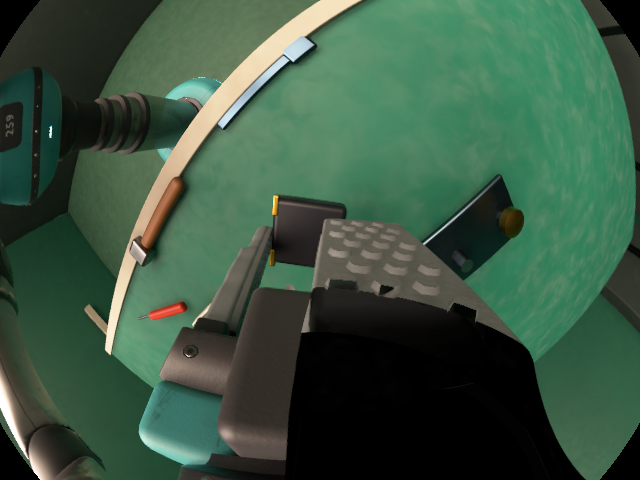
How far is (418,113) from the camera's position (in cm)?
19.8

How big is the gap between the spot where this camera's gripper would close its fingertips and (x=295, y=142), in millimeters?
117

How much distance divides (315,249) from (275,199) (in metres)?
0.04

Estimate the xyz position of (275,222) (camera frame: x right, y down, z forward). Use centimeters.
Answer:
(-3.1, -1.2, 15.0)

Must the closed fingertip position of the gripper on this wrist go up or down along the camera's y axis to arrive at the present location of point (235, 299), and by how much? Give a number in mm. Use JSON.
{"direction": "down", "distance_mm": 24}

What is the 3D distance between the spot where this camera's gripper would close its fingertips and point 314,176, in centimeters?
9.5

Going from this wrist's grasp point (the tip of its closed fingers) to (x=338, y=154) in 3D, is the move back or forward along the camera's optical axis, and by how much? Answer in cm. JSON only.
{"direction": "forward", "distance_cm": 5.5}

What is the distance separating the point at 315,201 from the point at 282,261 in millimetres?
51

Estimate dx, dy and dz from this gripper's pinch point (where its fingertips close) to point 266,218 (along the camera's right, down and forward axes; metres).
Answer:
(-0.052, -0.026, 0.087)

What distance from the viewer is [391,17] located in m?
0.15

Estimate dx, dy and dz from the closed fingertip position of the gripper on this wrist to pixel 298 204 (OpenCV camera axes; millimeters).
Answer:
(-4, -24, -24)

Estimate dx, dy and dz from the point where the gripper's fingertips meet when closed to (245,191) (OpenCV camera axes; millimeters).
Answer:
(-76, -57, 75)

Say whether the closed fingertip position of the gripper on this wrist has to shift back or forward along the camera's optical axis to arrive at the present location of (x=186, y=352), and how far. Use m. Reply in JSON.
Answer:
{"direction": "back", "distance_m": 0.120}

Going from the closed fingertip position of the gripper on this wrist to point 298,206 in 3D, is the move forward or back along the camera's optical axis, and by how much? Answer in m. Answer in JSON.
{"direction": "back", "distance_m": 0.024}

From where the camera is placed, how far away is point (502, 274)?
273mm

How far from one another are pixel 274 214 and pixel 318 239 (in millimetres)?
35

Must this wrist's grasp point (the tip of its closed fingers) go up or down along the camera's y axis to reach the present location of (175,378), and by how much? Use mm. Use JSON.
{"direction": "down", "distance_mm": 34}

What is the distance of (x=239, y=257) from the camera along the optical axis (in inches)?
4.59

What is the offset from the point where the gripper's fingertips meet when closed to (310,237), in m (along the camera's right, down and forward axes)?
(0.004, -0.002, -0.015)

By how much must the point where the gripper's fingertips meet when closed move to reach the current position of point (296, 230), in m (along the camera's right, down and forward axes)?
(-0.006, -0.007, -0.017)
